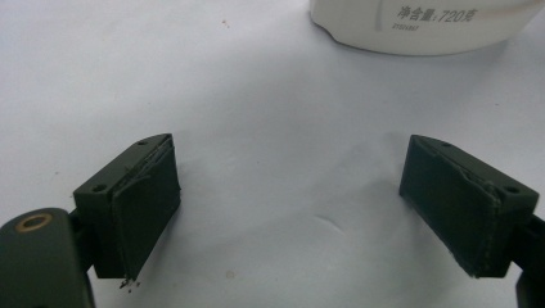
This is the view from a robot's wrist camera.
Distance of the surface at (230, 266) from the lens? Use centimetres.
9.2 cm from the camera.
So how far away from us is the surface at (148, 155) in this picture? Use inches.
Roughly 3.0 in from the viewpoint.
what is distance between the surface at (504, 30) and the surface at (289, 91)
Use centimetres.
9.7 cm
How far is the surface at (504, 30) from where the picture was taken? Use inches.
Approximately 4.8 in.
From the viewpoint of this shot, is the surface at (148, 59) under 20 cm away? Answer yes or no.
yes
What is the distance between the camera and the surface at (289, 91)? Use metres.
0.121 m.
